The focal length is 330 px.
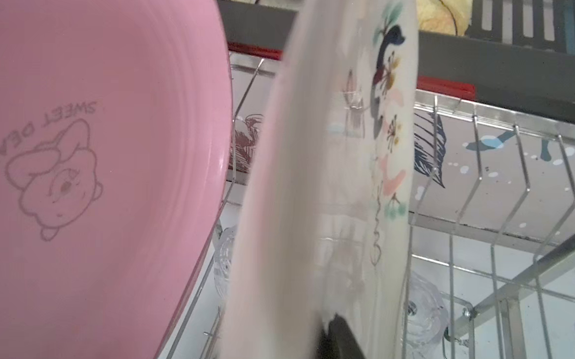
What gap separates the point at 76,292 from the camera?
0.453ft

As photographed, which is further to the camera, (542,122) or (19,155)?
(542,122)

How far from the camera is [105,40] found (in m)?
0.116

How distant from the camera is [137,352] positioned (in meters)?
0.156

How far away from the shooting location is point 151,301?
0.547 ft

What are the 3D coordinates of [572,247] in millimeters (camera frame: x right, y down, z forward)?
(204, 44, 241)

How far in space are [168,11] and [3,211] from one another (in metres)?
0.087

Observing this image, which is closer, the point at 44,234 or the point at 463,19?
the point at 44,234

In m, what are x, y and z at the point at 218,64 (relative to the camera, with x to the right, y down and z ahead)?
(-0.034, -0.054, 0.159)

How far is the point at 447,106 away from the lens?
20.0cm

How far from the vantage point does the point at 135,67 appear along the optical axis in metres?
0.133

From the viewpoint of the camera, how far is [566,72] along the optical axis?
160 mm

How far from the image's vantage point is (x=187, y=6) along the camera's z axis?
13.2cm

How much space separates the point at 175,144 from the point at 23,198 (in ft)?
0.223

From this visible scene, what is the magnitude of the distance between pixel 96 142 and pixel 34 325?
0.211 ft

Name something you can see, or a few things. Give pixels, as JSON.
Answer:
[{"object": "drawing-decorated white plate", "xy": [329, 161]}]

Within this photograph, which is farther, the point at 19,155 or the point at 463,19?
the point at 463,19

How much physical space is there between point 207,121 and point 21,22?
9.1 cm
